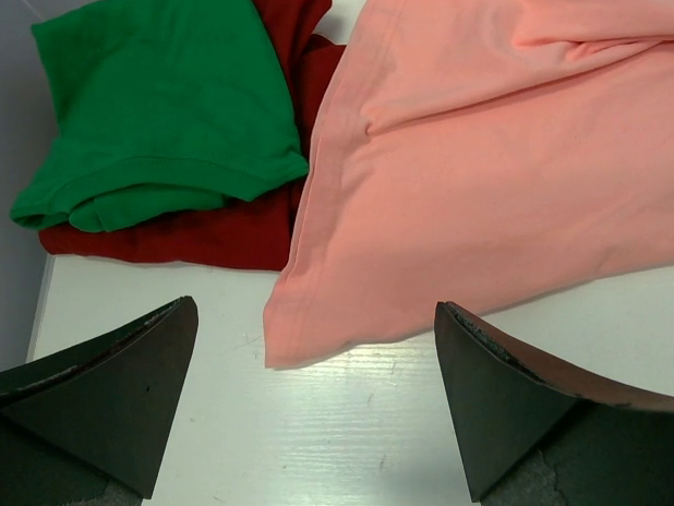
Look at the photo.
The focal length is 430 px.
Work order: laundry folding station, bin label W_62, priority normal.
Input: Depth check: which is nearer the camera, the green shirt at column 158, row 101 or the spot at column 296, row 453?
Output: The spot at column 296, row 453
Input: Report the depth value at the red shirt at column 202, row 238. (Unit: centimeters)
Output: 33.1 cm
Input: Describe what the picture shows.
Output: Green, dark red and salmon-pink pieces of fabric that look like clothing lie on a white surface, with two dark gripper fingers in the foreground.
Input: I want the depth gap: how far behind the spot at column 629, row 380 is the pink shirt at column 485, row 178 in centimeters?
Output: 6.2 cm
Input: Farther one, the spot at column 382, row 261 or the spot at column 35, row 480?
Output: The spot at column 382, row 261
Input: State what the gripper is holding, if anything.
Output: Nothing; it is open and empty.
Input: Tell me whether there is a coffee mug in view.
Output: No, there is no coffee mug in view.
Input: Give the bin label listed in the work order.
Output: W_62
